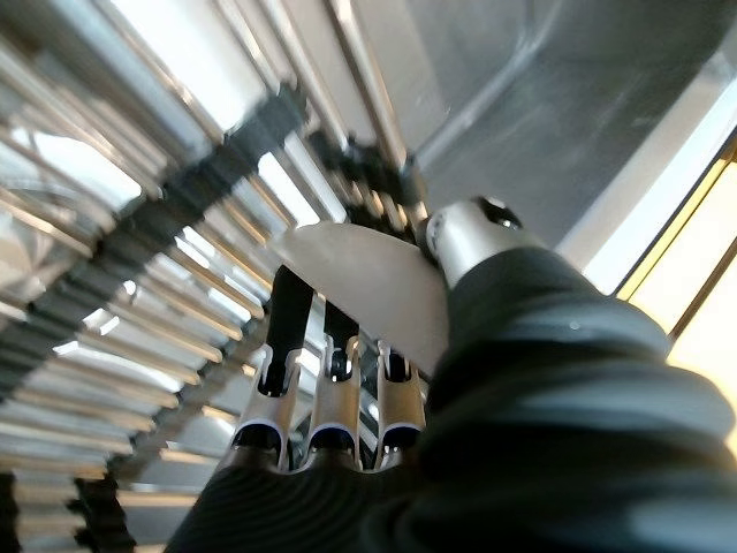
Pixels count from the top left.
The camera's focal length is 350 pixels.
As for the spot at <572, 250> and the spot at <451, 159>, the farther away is the spot at <451, 159>.
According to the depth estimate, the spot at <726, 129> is 0.343 m from the camera.
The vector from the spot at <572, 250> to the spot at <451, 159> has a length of 0.171 m.
